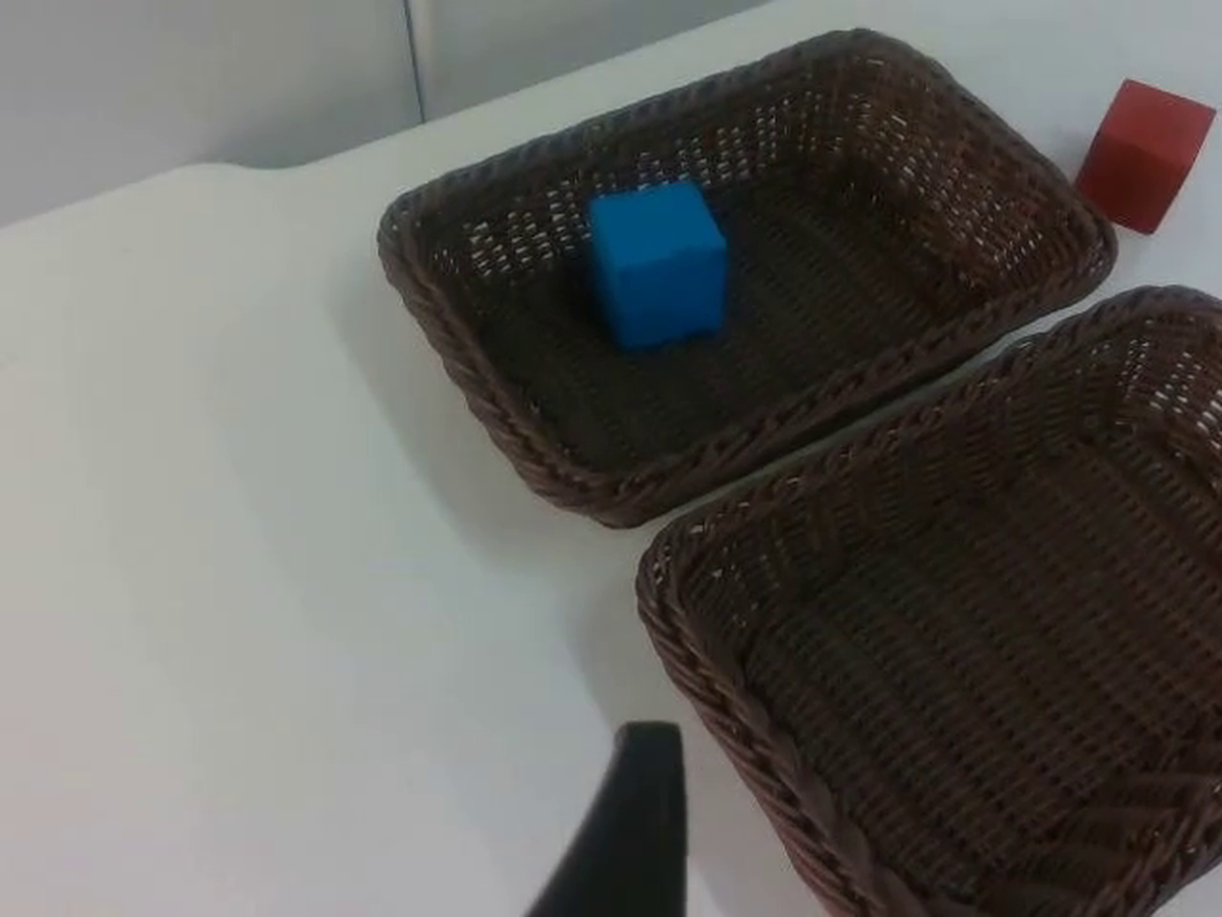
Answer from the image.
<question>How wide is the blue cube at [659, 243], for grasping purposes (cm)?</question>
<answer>approx. 5.7 centimeters</answer>
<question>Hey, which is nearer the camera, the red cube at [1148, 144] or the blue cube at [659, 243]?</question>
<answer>the blue cube</answer>
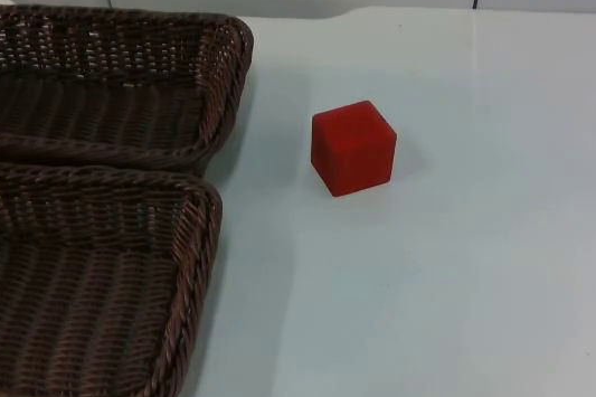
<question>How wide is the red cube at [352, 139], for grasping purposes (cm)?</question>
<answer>approx. 7.1 centimeters</answer>
